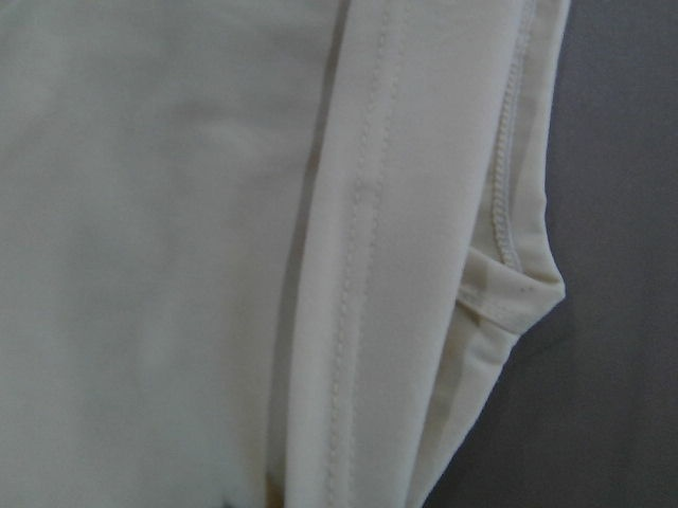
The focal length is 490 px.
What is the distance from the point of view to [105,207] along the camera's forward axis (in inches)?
5.64

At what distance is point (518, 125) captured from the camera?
160 millimetres

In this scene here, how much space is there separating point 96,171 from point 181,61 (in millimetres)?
41

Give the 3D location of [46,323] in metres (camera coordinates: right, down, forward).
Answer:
(-0.085, 0.020, 0.141)

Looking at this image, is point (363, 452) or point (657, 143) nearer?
point (363, 452)

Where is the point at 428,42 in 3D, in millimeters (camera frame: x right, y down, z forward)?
(27, -64, 149)

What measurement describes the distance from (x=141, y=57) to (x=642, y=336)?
0.180m

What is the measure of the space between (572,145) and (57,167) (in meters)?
0.161

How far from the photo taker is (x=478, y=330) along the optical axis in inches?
6.02

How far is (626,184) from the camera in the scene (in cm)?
16.5

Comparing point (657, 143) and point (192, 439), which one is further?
point (657, 143)

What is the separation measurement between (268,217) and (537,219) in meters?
0.086

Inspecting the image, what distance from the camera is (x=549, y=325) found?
6.27 inches

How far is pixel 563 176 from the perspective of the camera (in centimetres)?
16.4

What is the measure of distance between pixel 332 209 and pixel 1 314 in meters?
0.100

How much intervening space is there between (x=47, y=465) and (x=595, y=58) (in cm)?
21.2

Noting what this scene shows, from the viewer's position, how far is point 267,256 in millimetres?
144

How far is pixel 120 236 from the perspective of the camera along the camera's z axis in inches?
5.67

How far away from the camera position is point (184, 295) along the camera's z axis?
0.143 m

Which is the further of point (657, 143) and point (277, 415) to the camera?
point (657, 143)

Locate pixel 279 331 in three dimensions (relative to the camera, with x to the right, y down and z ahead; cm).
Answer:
(-1.8, 2.3, 14.2)
